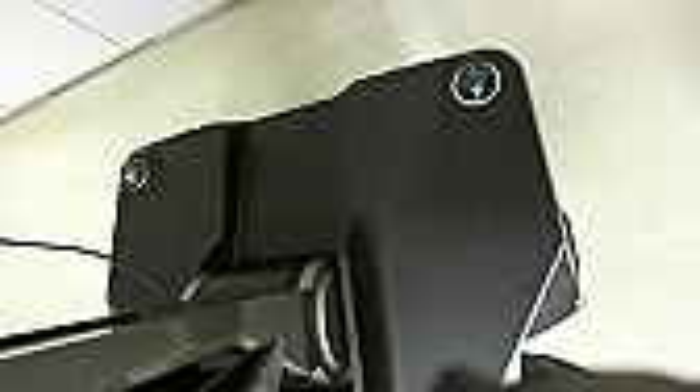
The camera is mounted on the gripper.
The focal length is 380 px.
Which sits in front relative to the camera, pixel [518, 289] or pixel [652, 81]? Going with pixel [518, 289].
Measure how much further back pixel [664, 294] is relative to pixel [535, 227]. Depth difference is 7.1 in.
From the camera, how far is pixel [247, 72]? Approximately 34.9 in.
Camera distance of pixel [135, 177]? It's roughly 23.9 in from the lens.
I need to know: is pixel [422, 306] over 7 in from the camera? yep
